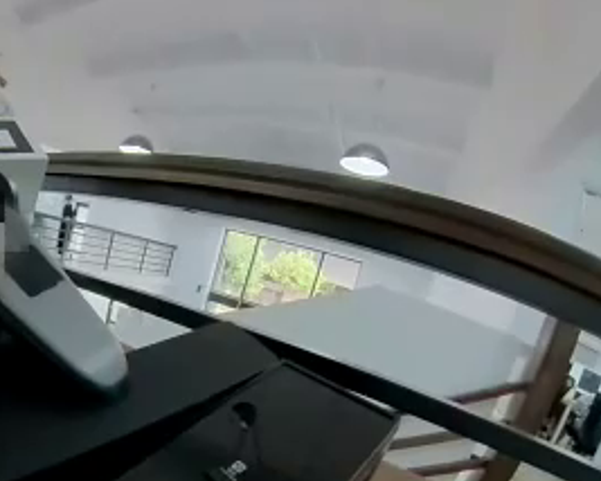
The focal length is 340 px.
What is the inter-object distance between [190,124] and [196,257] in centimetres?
312.0

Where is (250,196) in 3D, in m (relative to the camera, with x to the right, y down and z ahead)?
(-0.067, -0.063, 0.500)

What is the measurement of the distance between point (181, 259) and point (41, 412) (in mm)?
8037

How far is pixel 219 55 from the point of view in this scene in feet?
14.69

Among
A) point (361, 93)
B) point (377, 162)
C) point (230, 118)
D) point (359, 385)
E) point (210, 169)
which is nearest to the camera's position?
point (359, 385)

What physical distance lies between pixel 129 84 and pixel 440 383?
5682mm

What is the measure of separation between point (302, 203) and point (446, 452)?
5.905 ft

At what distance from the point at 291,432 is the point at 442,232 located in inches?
14.11

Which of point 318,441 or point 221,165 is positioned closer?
point 318,441

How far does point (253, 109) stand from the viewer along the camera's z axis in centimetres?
538.4

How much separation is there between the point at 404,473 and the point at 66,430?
36.3 cm

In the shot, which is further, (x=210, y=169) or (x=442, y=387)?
(x=442, y=387)

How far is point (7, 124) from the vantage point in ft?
0.54

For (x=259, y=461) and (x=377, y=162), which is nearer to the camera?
(x=259, y=461)

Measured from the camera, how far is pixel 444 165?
18.202ft

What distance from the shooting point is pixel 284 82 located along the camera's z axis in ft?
15.74

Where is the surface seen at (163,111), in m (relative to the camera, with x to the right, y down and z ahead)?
(-2.141, -2.315, 5.640)

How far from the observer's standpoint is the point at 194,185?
51.9 centimetres

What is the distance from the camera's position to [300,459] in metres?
0.13

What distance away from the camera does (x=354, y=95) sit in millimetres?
4769

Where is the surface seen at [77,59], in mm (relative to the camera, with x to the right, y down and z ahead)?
(-3004, -3017, 4451)

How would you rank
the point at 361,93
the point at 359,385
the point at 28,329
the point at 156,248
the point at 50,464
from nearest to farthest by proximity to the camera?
the point at 50,464 → the point at 28,329 → the point at 359,385 → the point at 361,93 → the point at 156,248

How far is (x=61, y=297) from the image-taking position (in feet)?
0.41
